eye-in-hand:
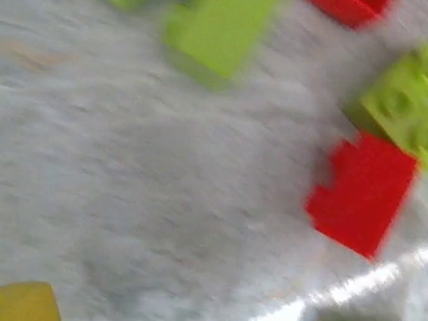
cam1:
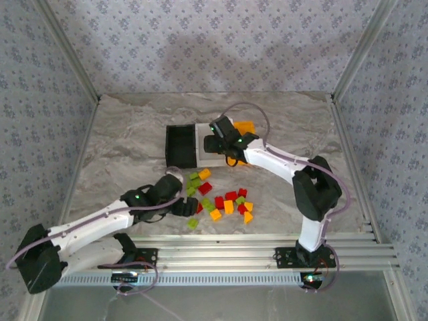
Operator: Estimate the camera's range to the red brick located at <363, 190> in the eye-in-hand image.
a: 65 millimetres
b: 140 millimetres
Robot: b
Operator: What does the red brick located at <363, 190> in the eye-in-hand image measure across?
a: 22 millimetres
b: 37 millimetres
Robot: a
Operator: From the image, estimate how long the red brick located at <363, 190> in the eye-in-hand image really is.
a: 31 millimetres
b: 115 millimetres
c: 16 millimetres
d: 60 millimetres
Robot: a
